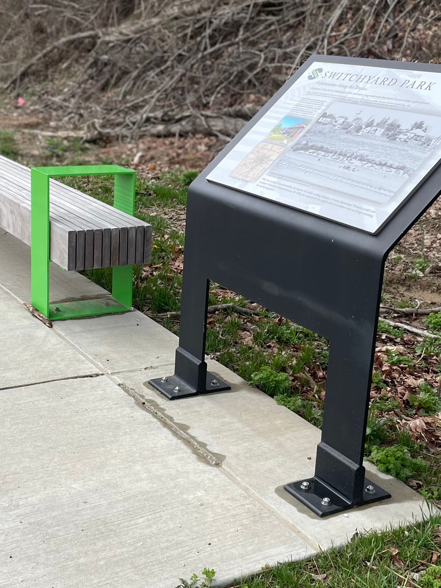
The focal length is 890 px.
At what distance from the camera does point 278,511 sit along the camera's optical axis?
3.26 meters

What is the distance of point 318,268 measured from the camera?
3326 millimetres

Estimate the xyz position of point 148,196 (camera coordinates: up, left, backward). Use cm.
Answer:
(90, 67, -824)

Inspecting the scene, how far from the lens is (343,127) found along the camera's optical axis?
11.8 ft

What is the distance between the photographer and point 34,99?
45.8 feet

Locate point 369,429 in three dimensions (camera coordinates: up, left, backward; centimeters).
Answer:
(-60, -66, -398)

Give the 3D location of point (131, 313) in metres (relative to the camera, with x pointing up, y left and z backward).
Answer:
(-0.12, 0.53, -5.30)

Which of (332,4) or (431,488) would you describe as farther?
(332,4)

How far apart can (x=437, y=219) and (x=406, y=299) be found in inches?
79.1

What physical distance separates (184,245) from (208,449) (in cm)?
104

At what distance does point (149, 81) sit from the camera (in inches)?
476

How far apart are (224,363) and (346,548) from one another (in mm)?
1762

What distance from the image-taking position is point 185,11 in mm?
12424

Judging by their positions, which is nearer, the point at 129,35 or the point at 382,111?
the point at 382,111

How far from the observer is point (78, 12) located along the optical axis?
15.1 metres

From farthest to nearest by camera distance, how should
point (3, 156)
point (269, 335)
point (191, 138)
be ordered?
point (191, 138)
point (3, 156)
point (269, 335)

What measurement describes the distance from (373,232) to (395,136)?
0.46 metres

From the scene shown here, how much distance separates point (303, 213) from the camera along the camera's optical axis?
3441 mm

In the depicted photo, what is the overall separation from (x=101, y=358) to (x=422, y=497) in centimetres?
184

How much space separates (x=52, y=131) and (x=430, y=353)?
8019 millimetres

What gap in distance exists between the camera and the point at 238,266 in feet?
12.3

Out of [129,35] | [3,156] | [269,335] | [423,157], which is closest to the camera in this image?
[423,157]

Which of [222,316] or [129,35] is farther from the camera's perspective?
[129,35]
